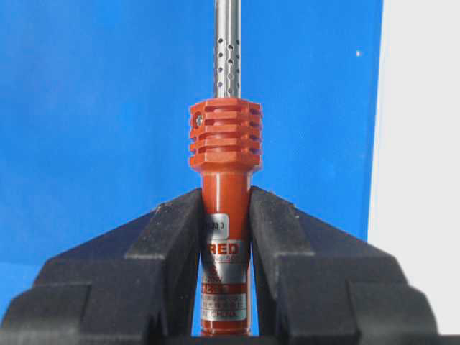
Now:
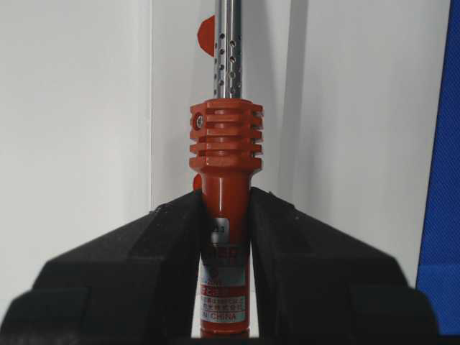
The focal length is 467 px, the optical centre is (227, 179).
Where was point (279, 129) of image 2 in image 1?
out of view
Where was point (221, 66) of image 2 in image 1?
moved
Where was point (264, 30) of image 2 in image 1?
out of view
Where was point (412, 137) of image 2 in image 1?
out of view
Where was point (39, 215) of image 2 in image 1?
[431, 253]
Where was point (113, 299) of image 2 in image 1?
on the gripper
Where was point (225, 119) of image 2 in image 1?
moved
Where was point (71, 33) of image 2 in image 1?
out of view
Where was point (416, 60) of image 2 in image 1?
out of view
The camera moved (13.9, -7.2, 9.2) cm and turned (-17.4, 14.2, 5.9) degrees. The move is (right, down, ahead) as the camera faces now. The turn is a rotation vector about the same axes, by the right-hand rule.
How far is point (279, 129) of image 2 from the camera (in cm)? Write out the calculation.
In image 1: out of view, so can't triangulate
Depth by eye ≈ 21.7 cm
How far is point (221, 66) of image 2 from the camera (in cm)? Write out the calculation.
In image 1: it moved, so can't triangulate
Depth by eye ≈ 15.1 cm
